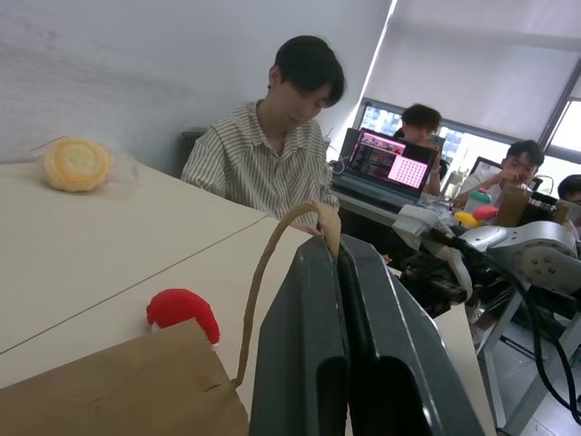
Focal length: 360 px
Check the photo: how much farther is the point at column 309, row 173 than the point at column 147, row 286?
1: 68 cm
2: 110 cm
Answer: 1
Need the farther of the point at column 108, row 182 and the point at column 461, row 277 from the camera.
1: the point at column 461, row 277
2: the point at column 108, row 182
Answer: 2
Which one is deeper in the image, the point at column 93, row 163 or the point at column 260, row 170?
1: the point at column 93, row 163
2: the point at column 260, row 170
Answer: 2
